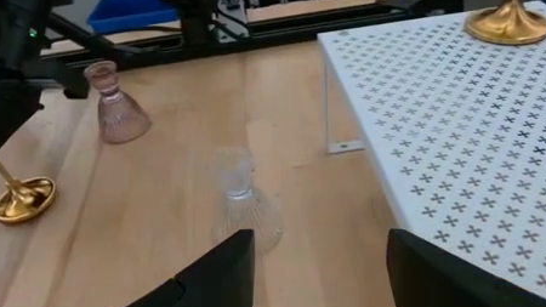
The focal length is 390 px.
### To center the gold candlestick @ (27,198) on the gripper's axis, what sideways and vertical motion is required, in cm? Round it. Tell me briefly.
You'd move 29 cm left and 12 cm down.

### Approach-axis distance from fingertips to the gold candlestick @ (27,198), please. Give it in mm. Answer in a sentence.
The forward offset of the gold candlestick @ (27,198) from the gripper's fingertips along the gripper's axis is 298 mm.

